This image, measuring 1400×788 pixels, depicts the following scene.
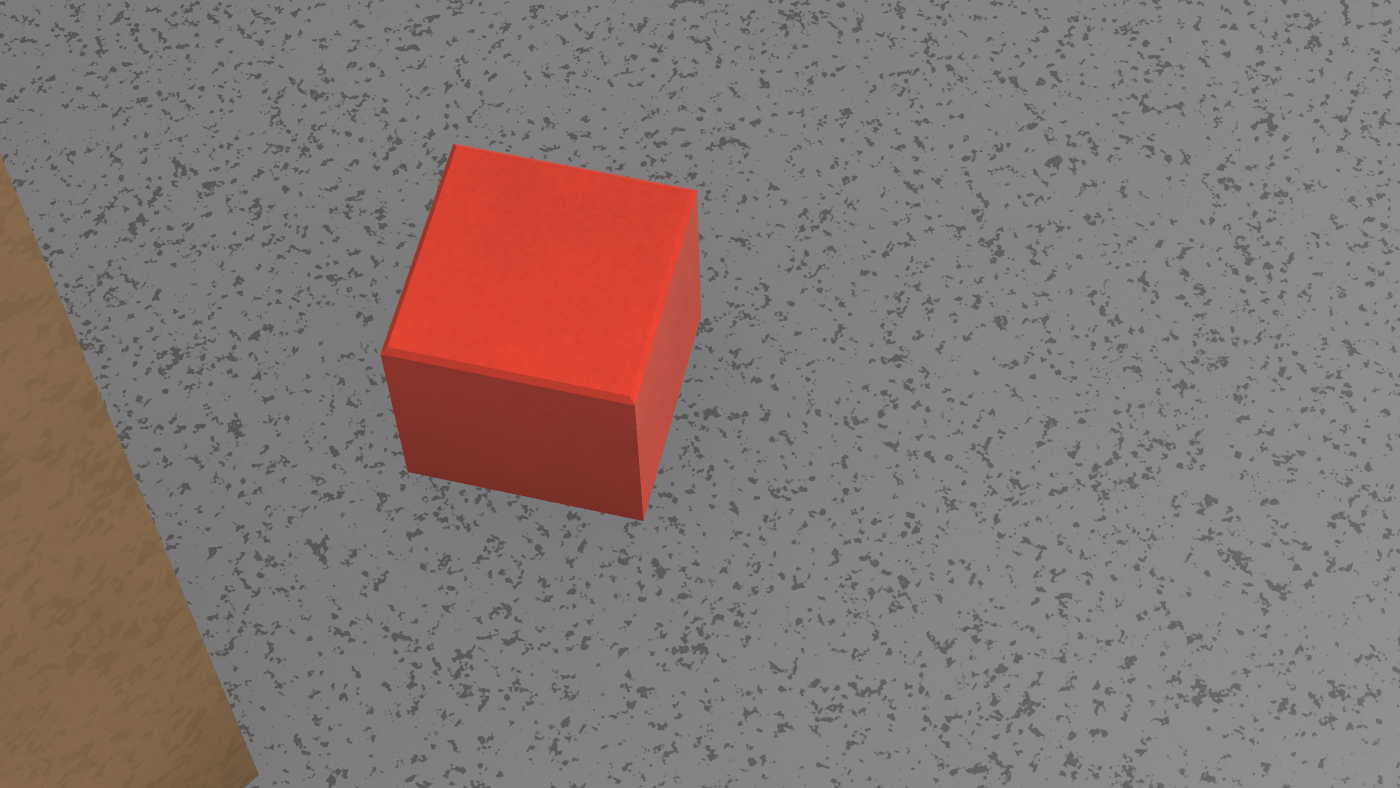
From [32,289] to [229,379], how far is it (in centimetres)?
13.4

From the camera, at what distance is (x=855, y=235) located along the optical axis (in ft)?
1.273

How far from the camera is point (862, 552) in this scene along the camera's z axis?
363 millimetres

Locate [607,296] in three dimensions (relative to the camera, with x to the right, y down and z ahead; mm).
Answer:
(-12, -12, 345)

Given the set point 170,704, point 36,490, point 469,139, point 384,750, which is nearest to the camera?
point 36,490

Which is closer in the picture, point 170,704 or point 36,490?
point 36,490

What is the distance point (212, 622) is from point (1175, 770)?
126 millimetres

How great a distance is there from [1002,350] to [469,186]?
7.9 cm

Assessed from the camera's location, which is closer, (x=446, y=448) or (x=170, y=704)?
(x=170, y=704)

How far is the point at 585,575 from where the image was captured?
36.2 cm

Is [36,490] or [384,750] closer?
[36,490]

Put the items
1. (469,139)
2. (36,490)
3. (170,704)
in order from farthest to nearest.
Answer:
1. (469,139)
2. (170,704)
3. (36,490)

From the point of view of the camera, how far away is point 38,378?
0.833 feet

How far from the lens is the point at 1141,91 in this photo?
40.0 centimetres

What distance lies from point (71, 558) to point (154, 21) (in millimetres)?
150

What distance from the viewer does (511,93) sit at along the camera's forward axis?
40.1cm

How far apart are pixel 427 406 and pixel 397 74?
0.236 ft

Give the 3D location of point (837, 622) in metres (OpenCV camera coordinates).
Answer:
(0.018, 0.030, 0.358)

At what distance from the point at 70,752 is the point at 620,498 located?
8.5 centimetres

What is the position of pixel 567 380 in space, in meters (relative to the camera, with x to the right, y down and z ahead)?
(-0.016, -0.002, 0.339)

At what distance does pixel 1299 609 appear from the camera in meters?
0.358

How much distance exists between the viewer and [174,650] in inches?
12.18

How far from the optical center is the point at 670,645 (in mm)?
357
